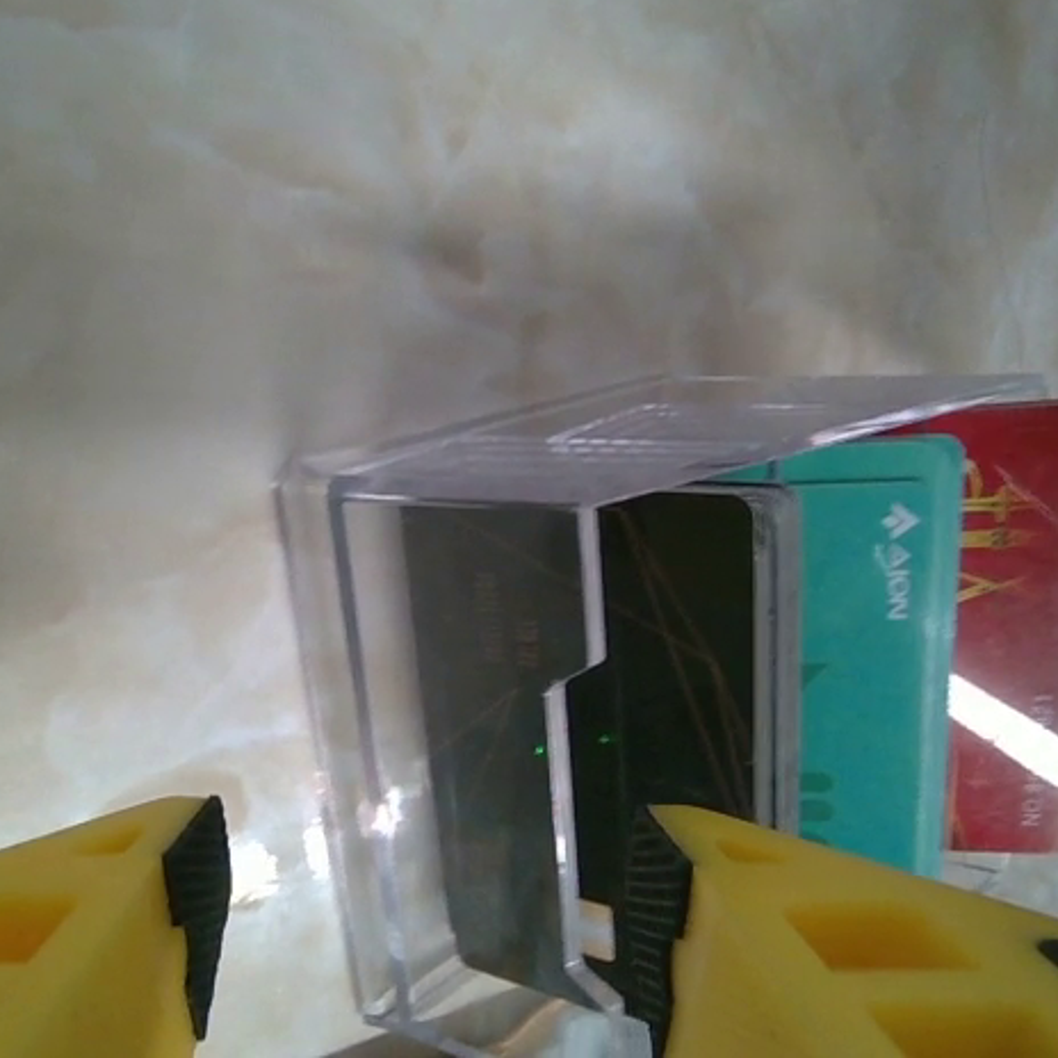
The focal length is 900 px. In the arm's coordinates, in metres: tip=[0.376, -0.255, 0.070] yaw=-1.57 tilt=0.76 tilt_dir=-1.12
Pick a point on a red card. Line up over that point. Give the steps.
Red card: at (1038, 482)
Going straight down, the gripper lands at: (197, 705)
Error right in the picture ≈ 0.121 m
Error up in the picture ≈ 0.032 m
Picture right, in the arm's axes = (cos(yaw), sin(yaw)) = (cos(-1.57), sin(-1.57)) = (0.001, -1.000)
Picture up, in the arm's axes = (-sin(yaw), cos(yaw)) = (1.000, 0.001)
Move = error right · picture right + error up · picture up = 0.121 · (0.001, -1.000) + 0.032 · (1.000, 0.001) = (0.032, -0.121) m
Target = tip + move = (0.376, -0.255) + (0.032, -0.121) = (0.408, -0.376) m
Length of the move = √(0.032² + (-0.121)²) = 0.125 m
Lined up already (within 0.02 m)? 0.125 ≥ 0.02, so no
